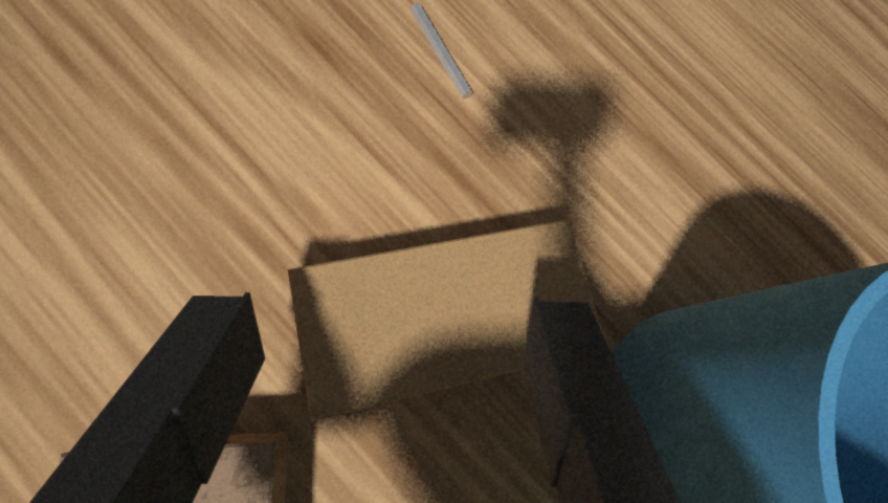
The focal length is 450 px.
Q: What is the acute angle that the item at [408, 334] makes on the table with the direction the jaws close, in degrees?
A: Approximately 14 deg
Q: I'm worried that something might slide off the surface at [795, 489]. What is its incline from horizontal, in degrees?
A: Approximately 89 deg
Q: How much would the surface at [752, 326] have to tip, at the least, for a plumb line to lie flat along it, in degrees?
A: Approximately 1 deg
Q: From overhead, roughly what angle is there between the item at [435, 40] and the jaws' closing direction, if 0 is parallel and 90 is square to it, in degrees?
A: Approximately 60 deg
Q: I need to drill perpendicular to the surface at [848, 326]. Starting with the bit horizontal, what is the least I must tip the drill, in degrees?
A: Approximately 90 deg
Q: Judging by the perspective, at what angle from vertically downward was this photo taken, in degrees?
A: Approximately 17 deg
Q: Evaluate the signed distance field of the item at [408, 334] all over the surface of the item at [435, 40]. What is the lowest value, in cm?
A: Approximately 7 centimeters
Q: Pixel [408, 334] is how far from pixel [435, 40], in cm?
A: Approximately 13 centimeters
